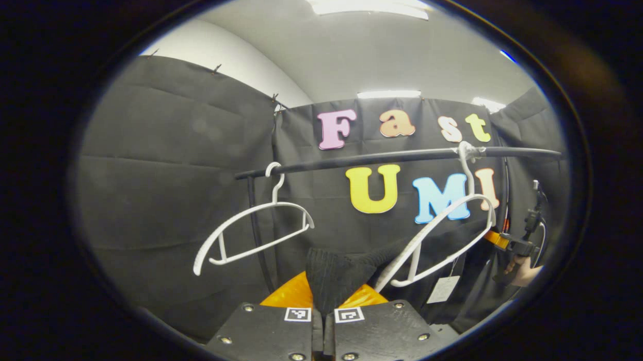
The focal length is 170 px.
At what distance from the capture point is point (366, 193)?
971mm

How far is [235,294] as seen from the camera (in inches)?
23.56

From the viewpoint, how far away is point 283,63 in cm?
164.5

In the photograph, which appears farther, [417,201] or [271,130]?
[271,130]

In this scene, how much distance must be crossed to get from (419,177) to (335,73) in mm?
2188

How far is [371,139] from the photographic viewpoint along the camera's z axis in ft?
3.423

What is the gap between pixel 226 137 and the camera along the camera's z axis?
797 millimetres

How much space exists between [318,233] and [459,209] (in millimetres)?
909

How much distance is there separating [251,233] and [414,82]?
316.6 centimetres

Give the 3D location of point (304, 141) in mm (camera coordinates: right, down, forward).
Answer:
(-123, -319, 1143)

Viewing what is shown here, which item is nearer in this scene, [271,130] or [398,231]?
[398,231]

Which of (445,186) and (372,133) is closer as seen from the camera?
(445,186)

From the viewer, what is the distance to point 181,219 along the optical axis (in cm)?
50.3

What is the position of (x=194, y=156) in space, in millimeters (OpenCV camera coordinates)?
(-608, -136, 613)

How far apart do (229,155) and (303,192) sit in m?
0.529

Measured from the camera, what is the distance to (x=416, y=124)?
940mm

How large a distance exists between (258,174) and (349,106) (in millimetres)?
1034

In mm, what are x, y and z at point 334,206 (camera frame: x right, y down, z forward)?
(81, 179, 992)

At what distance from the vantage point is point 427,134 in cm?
89.4

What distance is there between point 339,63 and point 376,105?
57.30 inches

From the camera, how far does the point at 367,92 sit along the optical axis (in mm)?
2497
